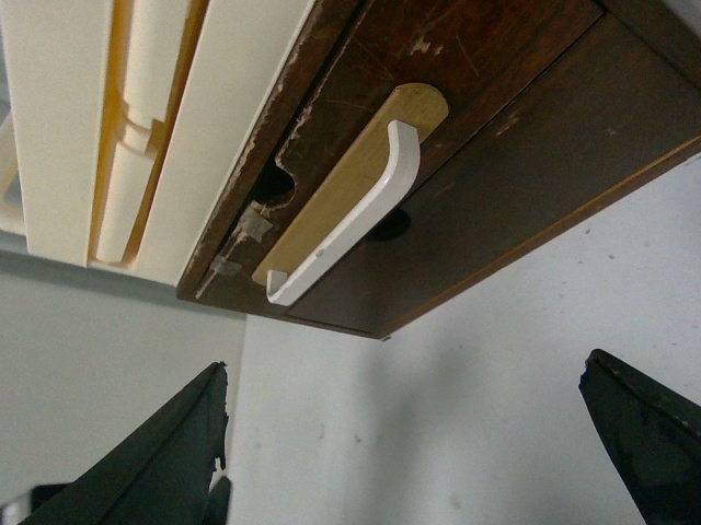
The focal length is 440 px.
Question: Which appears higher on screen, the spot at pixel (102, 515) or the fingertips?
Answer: The fingertips.

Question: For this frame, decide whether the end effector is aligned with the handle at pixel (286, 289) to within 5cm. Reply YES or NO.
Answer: NO

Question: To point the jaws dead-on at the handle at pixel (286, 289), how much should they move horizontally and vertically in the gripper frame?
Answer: Left by 5.1cm and down by 8.8cm.

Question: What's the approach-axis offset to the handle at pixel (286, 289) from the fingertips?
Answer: 16.8cm.

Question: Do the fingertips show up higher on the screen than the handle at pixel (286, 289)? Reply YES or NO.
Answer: NO.

